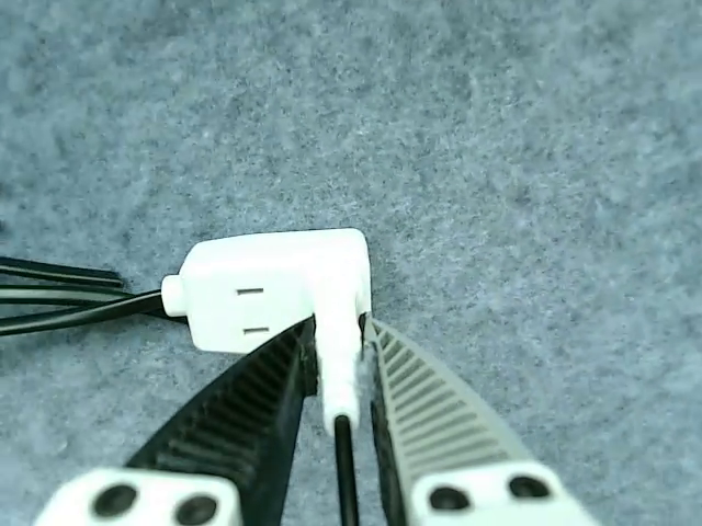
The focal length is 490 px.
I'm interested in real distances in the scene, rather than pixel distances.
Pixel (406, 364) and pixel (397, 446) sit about 0.023 m from each other.
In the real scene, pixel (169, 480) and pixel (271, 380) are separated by 0.031 m, point to point.
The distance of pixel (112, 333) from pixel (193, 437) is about 0.089 m.
